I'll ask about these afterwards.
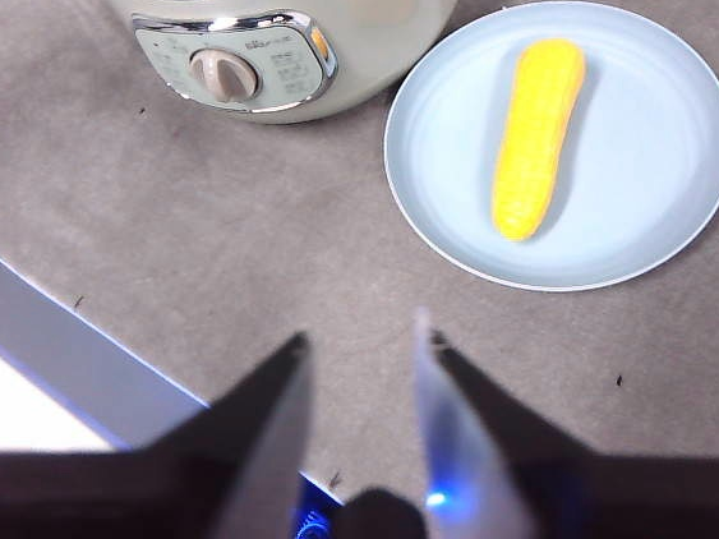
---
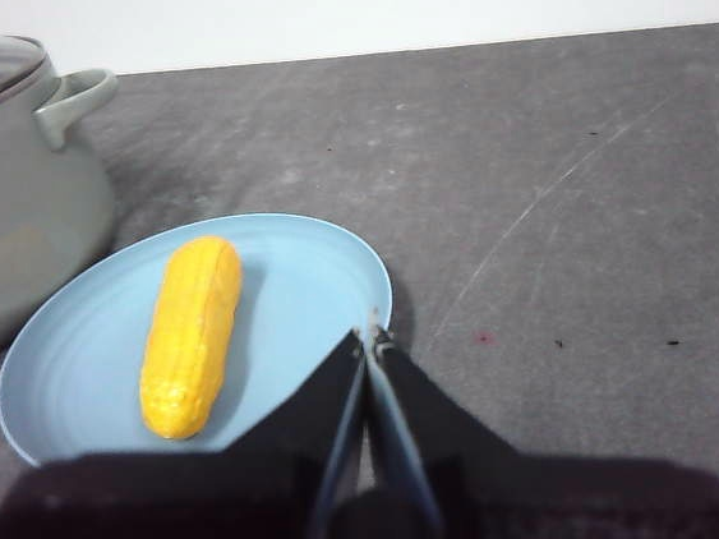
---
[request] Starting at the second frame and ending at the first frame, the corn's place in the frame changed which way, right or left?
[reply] right
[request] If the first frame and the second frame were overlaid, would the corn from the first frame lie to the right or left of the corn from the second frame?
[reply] right
